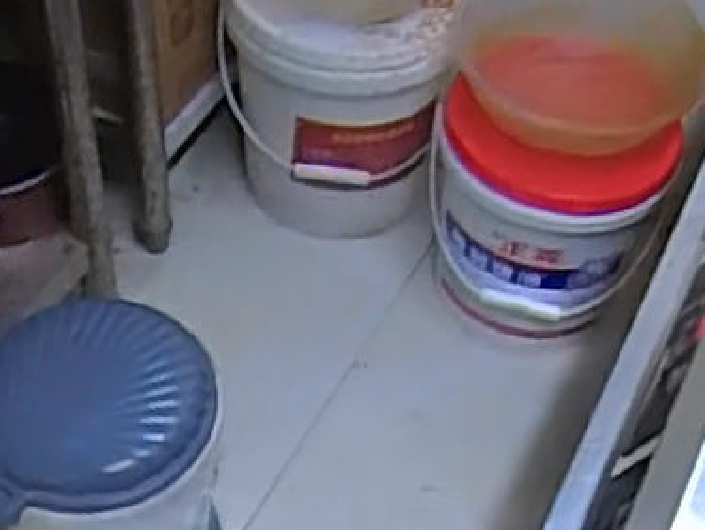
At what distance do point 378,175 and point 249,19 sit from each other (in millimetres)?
306

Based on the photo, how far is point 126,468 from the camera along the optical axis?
1.25 metres

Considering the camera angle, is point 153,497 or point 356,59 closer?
point 153,497

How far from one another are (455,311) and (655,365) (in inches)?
41.74

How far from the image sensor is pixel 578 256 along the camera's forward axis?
1680 millimetres

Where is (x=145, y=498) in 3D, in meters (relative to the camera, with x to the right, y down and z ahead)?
(-0.198, 0.225, 1.238)

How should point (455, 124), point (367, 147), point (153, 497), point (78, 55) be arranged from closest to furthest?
point (153, 497) → point (78, 55) → point (455, 124) → point (367, 147)

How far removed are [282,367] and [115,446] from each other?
25.16 inches

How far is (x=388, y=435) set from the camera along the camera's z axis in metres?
1.74

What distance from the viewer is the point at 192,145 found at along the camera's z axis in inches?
77.19

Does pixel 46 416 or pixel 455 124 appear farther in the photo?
pixel 455 124

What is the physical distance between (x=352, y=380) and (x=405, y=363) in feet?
0.27

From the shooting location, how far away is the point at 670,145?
5.185ft

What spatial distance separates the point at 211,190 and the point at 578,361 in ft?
2.01

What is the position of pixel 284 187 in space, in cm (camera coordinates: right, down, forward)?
(-9.7, -11.2, 185.3)

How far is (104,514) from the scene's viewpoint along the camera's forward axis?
123.6 centimetres

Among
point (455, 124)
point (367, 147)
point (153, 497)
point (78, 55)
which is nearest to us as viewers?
point (153, 497)

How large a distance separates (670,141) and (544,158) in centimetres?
15.2

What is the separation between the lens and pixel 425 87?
1.73m

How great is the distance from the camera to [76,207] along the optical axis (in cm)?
159.2

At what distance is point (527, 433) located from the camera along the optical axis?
1.71m

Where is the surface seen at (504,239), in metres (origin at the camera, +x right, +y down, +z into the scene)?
(0.195, -0.033, 1.664)

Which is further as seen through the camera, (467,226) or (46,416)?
(467,226)
